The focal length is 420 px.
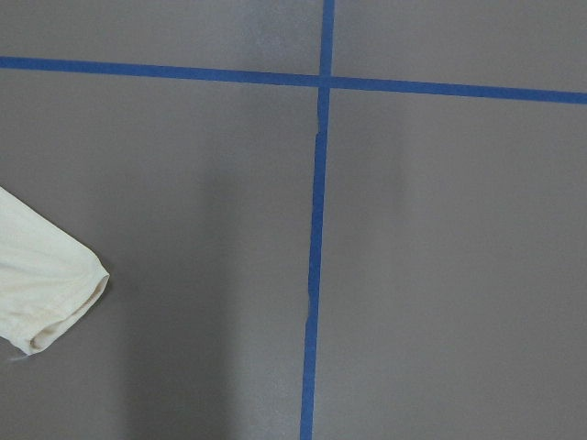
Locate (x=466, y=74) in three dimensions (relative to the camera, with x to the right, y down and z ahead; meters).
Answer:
(0.150, -0.126, 0.371)

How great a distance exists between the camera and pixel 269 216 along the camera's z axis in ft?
1.180

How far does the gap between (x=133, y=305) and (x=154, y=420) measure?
96mm

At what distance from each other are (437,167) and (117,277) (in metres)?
0.286

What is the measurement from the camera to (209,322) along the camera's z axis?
354 mm

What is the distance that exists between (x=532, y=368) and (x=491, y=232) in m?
0.121

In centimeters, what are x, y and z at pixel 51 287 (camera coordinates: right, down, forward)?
(-20.0, 5.7, 34.9)

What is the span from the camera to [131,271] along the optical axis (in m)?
0.354

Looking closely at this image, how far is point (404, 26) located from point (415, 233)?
181mm

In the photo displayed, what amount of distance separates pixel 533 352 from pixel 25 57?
501mm

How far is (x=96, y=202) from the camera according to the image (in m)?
0.356

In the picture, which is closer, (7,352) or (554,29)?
(7,352)

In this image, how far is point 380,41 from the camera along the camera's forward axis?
0.369 metres

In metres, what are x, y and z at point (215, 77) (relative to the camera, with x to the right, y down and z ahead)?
(-0.067, -0.121, 0.363)

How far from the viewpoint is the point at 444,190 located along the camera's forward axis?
14.39 inches

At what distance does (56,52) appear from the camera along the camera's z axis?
0.360 m

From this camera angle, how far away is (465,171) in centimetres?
36.7

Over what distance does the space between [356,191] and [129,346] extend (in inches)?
9.03

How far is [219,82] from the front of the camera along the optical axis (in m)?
0.363
